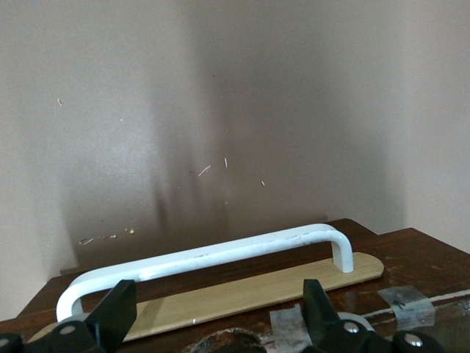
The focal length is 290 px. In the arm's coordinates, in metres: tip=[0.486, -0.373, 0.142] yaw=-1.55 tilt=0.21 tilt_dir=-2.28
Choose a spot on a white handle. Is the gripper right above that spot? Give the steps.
White handle: pixel (149, 268)
Where the gripper would land: (205, 206)
Gap right in the image ~ -0.041 m
Gap up in the image ~ 0.009 m, ignoring height (the point only appears below the landing spot because of the viewpoint)
Image right, in the arm's axes = (cos(yaw), sin(yaw)) = (cos(-1.55), sin(-1.55)) = (0.021, -1.000)
Image up, in the arm's axes = (-sin(yaw), cos(yaw)) = (1.000, 0.021)
Move = gap right * image right + gap up * image up = -0.041 * (0.021, -1.000) + 0.009 * (1.000, 0.021) = (0.008, 0.041) m
Goal = tip + move = (0.486, -0.373) + (0.008, 0.041) = (0.494, -0.332) m
Distance to move = sqrt(0.008**2 + 0.041**2) = 0.042 m
Lined up (within 0.02 m)? 0.042 >= 0.02, so no
